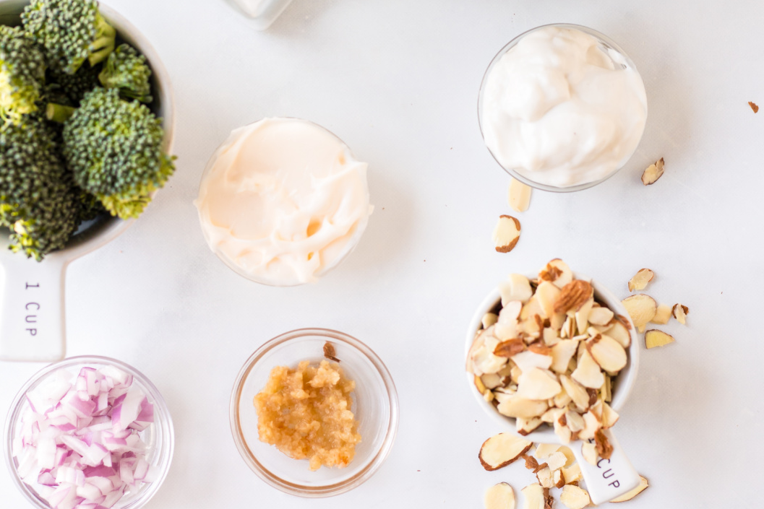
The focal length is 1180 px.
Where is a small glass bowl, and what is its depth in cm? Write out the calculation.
Location: (149, 434)
Opposite edges: (6, 417), (172, 455)
Apparent size = √((172 - 6)² + (455 - 417)²) = 170 px
True size ≈ 6.7 cm
Distance from the camera = focal length · true size / apparent size = 1180 · 6.7 / 170 = 46.5 cm
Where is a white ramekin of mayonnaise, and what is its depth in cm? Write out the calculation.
Location: (283, 201)
Opposite edges: (201, 217), (366, 185)
Apparent size = √((366 - 201)² + (217 - 185)²) = 168 px
True size ≈ 6.5 cm
Distance from the camera = focal length · true size / apparent size = 1180 · 6.5 / 168 = 45.7 cm
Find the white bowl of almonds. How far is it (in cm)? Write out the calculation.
Location: (555, 379)
Opposite edges: (529, 277), (587, 503)
Apparent size = √((587 - 529)² + (503 - 277)²) = 233 px
True size ≈ 8.8 cm
Distance from the camera = focal length · true size / apparent size = 1180 · 8.8 / 233 = 44.6 cm
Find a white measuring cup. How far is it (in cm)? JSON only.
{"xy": [22, 273], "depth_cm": 42.2}
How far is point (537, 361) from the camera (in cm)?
44.0
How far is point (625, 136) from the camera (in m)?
0.453
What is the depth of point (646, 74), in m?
0.477
